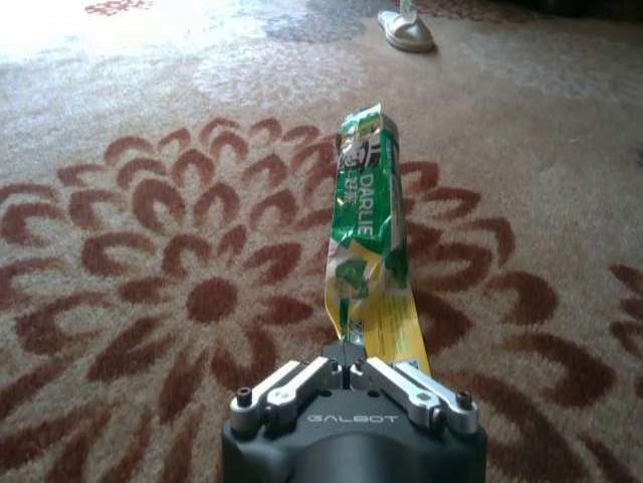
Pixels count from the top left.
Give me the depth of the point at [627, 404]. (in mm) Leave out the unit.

208

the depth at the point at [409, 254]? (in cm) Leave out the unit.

30.0

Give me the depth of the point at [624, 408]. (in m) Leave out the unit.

0.206

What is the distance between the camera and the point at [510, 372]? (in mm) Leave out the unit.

221

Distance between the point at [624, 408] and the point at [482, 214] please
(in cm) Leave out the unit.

16.9

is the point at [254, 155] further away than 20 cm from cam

yes

